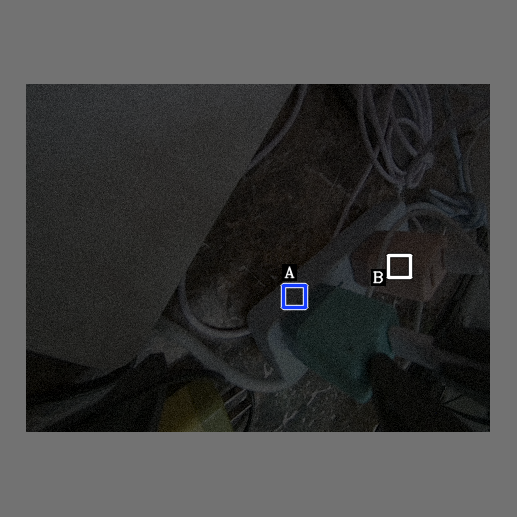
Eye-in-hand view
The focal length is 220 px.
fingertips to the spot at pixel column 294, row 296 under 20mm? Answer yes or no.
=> No.
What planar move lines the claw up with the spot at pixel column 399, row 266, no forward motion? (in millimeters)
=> 82mm to the right, then 14mm up.
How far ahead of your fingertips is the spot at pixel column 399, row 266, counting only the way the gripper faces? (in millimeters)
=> 51mm.
